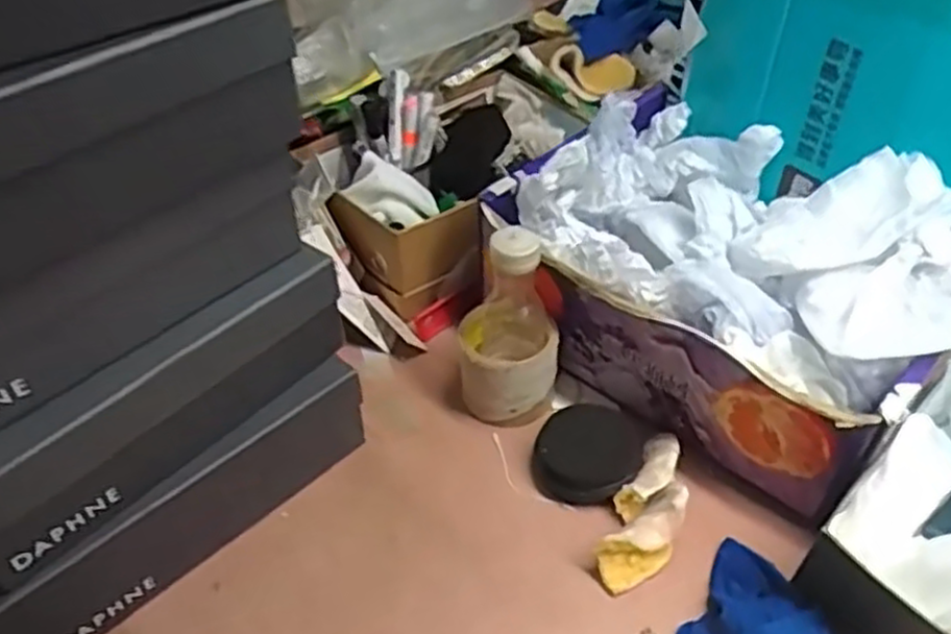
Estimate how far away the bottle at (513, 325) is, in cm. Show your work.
Edge pixels: (508, 226), (507, 426)
Actual span ≈ 17.3 cm
Span in pixels = sqrt((508 - 507)^2 + (426 - 226)^2) = 200 px
Focal length ≈ 800 px
Depth = focal length * actual span / span in pixels = 800 * 17.3 / 200 = 69.2 cm
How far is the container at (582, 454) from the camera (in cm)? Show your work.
Edge pixels: (532, 454), (643, 454)
Actual span ≈ 9.9 cm
Span in pixels = 643 - 532 = 111 px
Depth = focal length * actual span / span in pixels = 800 * 9.9 / 111 = 71.4 cm
